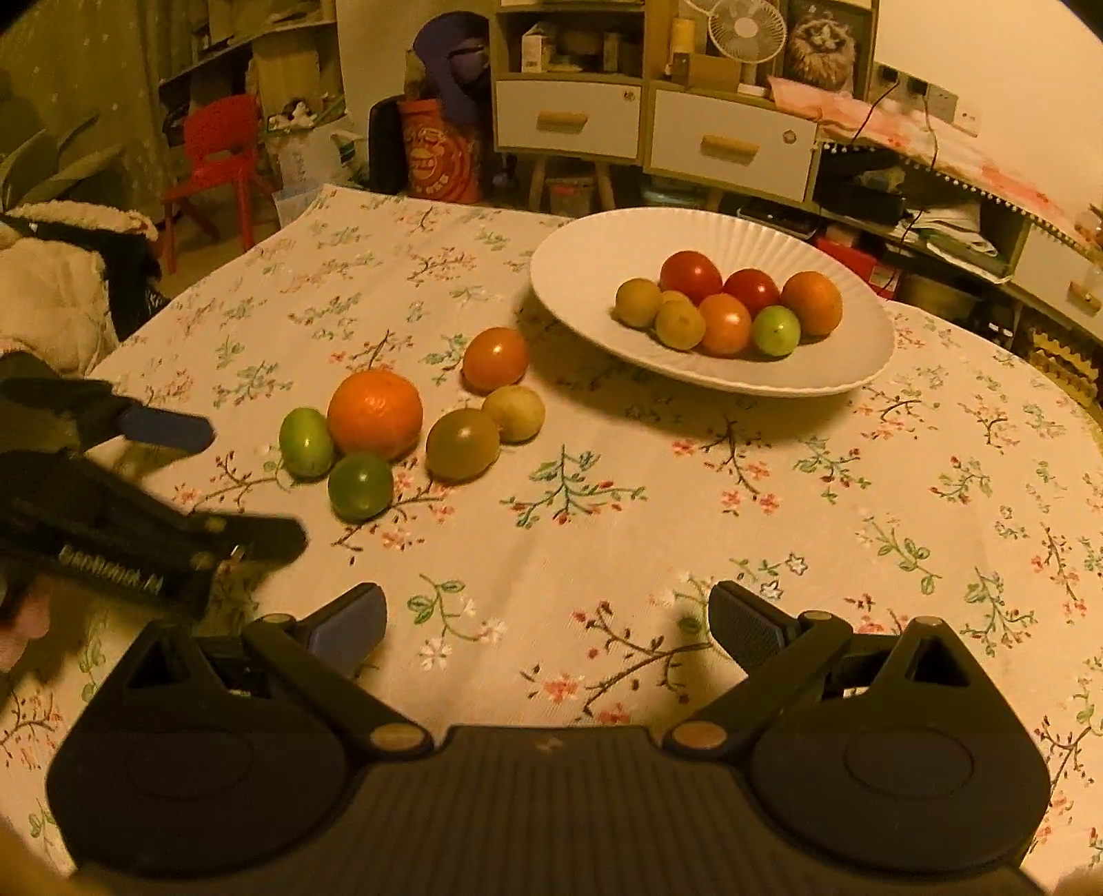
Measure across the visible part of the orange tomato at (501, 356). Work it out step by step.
Actual size ≈ 3.4 cm
Edge pixels: (461, 371), (527, 347)
Size in pixels = √((527 - 461)² + (371 - 347)²) = 70 px
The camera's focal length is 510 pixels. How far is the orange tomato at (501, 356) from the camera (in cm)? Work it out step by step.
Depth = focal length · actual size / size in pixels = 510 · 3.4 / 70 = 24.8 cm
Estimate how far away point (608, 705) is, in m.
0.146
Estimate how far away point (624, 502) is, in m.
0.200
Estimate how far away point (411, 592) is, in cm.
17.8
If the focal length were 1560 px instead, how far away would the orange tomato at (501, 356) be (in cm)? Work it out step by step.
Depth = focal length · actual size / size in pixels = 1560 · 3.4 / 70 = 75.8 cm
